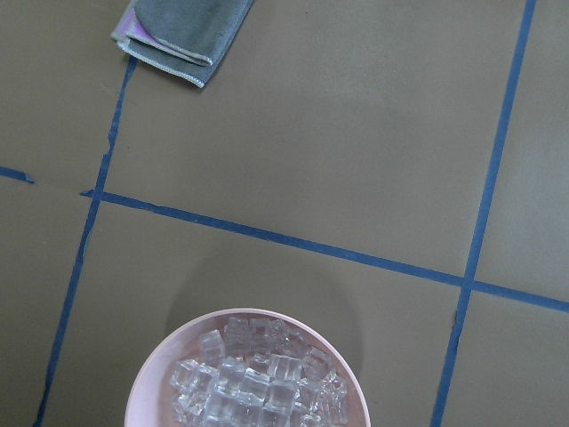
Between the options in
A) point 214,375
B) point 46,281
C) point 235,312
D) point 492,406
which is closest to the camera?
point 235,312

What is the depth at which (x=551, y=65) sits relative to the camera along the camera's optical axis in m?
0.426

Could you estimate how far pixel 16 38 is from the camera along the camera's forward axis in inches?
18.41

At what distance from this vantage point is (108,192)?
1.477 feet

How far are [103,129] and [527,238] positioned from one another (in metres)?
0.464

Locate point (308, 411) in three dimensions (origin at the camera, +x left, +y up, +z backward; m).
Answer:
(-0.020, -0.180, -0.371)

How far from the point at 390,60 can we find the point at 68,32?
36.2 centimetres

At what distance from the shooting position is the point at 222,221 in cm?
44.0

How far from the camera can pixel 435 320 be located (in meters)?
0.419

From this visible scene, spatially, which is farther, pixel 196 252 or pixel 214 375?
pixel 196 252

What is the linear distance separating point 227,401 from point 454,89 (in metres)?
0.383

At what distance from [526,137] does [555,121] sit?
33 mm

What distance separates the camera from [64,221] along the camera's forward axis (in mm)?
452

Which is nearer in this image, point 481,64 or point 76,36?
point 481,64

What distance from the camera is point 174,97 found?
451mm

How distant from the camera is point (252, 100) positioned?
1.460 ft

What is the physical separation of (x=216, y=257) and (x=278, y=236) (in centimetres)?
7.0

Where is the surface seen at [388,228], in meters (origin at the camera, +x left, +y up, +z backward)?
(-0.107, -0.017, -0.428)

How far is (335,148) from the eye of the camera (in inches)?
17.18

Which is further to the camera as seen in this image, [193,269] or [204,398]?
[193,269]

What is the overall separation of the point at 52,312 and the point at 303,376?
28.2 centimetres

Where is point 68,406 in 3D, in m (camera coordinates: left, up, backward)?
(0.234, -0.208, -0.440)

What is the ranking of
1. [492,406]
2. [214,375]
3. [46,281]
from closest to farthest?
1. [214,375]
2. [492,406]
3. [46,281]
